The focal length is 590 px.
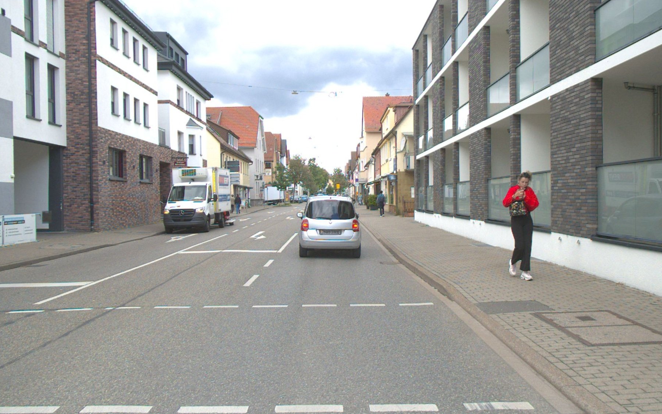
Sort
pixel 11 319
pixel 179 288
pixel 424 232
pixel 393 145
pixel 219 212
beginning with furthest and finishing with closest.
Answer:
pixel 393 145
pixel 219 212
pixel 424 232
pixel 179 288
pixel 11 319

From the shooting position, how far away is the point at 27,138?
871 inches

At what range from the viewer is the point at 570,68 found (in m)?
11.3

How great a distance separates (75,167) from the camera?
84.0ft

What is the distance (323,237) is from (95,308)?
23.5ft

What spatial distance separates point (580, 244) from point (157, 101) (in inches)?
1129

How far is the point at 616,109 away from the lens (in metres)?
11.3

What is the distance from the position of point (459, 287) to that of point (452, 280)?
1.85 ft

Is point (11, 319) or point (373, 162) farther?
point (373, 162)

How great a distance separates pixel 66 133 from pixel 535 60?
65.2 feet

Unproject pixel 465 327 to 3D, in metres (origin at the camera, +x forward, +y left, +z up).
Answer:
(6.83, -1.54, -1.32)

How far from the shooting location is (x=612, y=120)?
11.3 m

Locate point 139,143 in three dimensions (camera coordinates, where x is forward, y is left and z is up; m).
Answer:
(31.08, 10.04, 3.18)

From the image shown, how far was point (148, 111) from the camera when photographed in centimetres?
3310

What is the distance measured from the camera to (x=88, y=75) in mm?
25551

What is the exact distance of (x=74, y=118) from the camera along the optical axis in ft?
83.8

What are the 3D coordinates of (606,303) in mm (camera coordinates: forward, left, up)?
(7715, -3575, -1191)

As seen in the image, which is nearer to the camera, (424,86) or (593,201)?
(593,201)

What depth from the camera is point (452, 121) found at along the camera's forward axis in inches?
896

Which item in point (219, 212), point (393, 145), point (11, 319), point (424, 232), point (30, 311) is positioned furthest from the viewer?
point (393, 145)

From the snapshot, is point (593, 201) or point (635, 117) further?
point (635, 117)

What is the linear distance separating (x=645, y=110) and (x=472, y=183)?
338 inches

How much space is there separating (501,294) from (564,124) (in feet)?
15.0
